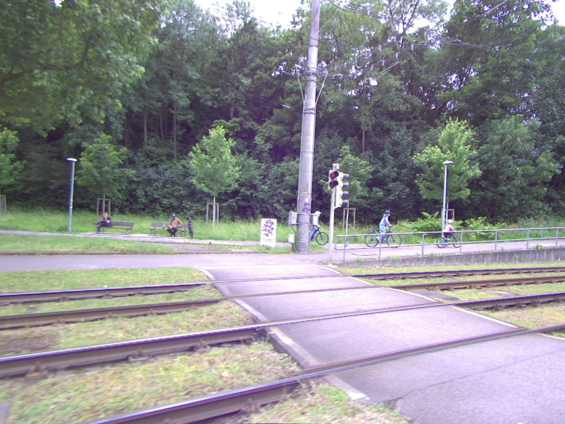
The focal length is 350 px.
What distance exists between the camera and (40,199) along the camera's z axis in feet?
102

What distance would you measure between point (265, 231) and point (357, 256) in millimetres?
4447

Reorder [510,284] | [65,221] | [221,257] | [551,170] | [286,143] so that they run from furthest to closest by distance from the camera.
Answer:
[286,143], [551,170], [65,221], [221,257], [510,284]

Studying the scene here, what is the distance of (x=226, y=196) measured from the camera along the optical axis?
99.1 feet

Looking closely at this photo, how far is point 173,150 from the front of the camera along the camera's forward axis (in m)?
34.7

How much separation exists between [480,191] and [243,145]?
20531mm

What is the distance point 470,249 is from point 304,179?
24.2 ft

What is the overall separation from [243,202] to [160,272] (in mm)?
22067

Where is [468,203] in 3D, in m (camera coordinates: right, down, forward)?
(12.63, -0.55, 23.92)

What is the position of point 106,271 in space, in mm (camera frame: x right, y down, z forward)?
(-4097, 1336, 7980)

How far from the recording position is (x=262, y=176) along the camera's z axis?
34.8m

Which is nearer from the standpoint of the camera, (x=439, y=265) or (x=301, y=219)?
(x=439, y=265)

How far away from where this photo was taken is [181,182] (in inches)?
1248

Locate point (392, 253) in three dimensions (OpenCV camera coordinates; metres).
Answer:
(4.01, 1.48, 12.85)

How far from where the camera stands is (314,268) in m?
9.54

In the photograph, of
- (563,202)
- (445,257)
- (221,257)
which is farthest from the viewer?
(563,202)

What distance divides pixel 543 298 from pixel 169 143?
34.0 meters

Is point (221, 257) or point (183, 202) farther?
point (183, 202)

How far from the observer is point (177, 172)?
31.3 meters

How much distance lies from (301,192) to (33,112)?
12304 mm

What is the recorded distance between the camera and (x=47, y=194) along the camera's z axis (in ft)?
102

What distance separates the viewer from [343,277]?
8.47 metres

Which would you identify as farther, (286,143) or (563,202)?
(286,143)
